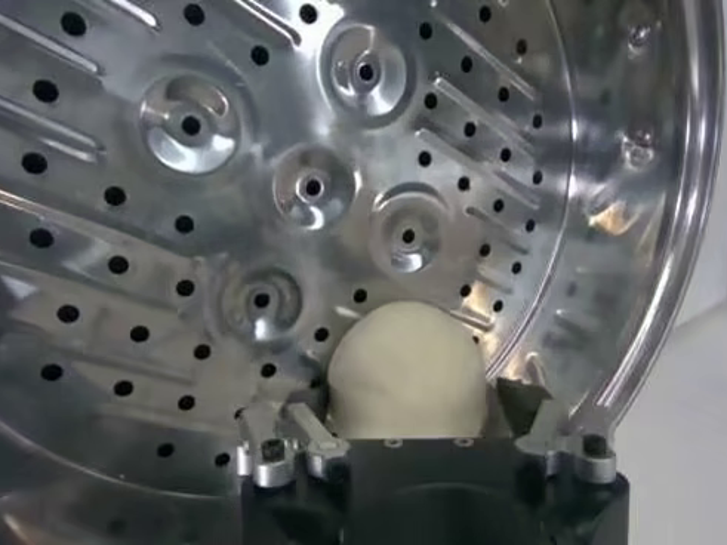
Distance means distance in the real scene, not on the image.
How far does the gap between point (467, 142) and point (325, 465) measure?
0.511ft

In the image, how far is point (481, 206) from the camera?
0.239 m

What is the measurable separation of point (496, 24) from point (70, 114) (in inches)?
6.89

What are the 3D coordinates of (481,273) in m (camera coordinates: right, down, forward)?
(0.061, 0.000, 0.249)

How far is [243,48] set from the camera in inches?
7.07

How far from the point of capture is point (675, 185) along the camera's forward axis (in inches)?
7.86

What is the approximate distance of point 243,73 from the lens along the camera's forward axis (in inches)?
7.15

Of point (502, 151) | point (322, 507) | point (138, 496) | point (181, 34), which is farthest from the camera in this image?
point (502, 151)

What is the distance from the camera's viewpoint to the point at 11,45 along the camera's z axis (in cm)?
15.5

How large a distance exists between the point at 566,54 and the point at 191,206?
0.607 ft

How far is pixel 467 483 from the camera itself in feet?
0.453

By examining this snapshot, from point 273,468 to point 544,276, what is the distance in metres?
0.181

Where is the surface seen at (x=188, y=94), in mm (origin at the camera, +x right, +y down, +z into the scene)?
(-61, -63, 177)

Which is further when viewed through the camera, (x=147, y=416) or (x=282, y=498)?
(x=147, y=416)

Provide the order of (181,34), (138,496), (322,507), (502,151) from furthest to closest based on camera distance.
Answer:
1. (502,151)
2. (138,496)
3. (181,34)
4. (322,507)

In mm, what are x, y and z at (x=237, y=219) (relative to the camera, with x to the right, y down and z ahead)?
(-49, -21, 195)

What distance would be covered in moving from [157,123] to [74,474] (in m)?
0.135

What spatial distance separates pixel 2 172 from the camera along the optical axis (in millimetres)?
163

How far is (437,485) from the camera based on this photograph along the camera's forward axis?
138 mm

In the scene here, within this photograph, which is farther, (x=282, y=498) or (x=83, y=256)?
(x=83, y=256)

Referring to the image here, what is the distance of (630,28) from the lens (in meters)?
0.196

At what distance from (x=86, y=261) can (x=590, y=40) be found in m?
0.228

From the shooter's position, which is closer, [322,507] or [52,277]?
[322,507]
